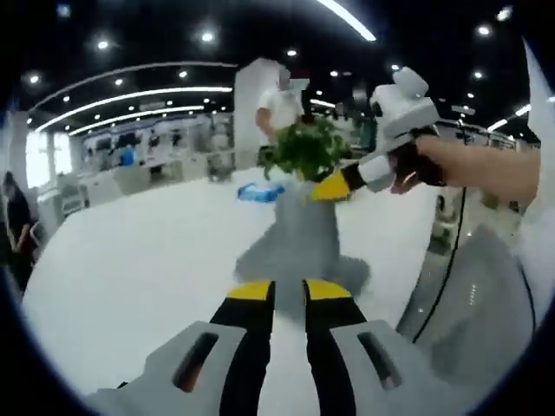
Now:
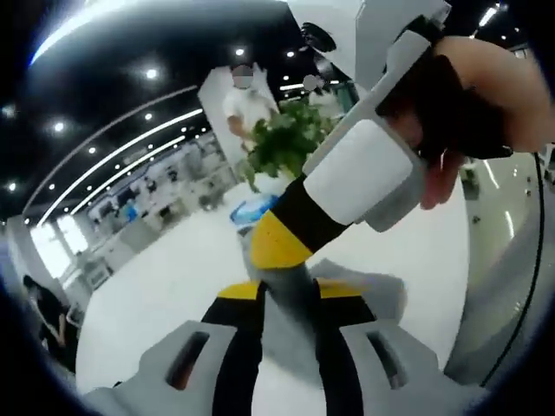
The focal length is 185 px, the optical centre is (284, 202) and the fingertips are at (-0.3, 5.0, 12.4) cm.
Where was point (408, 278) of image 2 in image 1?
[374, 261]
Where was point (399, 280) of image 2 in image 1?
[366, 265]
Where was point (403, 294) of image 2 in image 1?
[369, 275]
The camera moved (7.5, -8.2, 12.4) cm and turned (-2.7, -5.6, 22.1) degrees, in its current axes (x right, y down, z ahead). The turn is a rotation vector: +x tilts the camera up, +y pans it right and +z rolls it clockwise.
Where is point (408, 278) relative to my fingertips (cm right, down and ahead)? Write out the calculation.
Same point in image 1: (374, 261)
Lens distortion: too large to triangulate
Depth by eye ≈ 20.6 cm
Right of the camera ≈ 18.0 cm
Down from the camera ≈ 11.1 cm
From the fingertips = (right, down, depth) - fingertips = (18.0, 11.1, 20.6) - (-0.3, 5.0, 12.4) = (18.3, 6.1, 8.2) cm
Would closing now pinch that exact spot? no
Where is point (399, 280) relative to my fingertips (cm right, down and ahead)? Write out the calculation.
Same point in image 1: (366, 265)
Lens distortion: too large to triangulate
Depth by eye ≈ 21.3 cm
Right of the camera ≈ 16.7 cm
Down from the camera ≈ 11.4 cm
From the fingertips = (right, down, depth) - fingertips = (16.7, 11.4, 21.3) - (-0.3, 5.0, 12.4) = (17.0, 6.4, 8.9) cm
Would closing now pinch that exact spot? no
